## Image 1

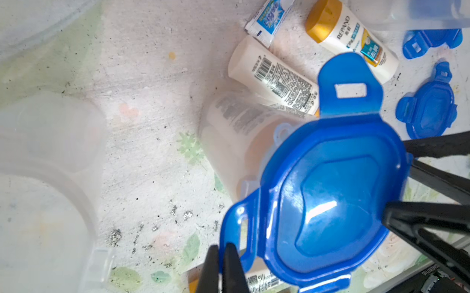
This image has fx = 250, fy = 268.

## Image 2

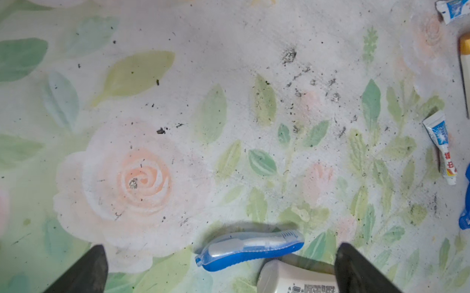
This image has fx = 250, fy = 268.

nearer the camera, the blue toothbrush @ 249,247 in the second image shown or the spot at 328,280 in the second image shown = blue toothbrush @ 249,247 in the second image shown
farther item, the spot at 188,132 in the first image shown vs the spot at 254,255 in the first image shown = spot at 188,132 in the first image shown
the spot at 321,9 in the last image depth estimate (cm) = 23.0
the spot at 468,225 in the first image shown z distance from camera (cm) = 12.6
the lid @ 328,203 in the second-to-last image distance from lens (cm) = 12.4
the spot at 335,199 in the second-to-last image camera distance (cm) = 12.5
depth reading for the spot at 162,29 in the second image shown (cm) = 17.4
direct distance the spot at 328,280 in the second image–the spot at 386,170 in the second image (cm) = 14.1
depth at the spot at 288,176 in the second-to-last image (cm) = 10.9
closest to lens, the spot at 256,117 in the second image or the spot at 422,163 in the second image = spot at 256,117 in the second image
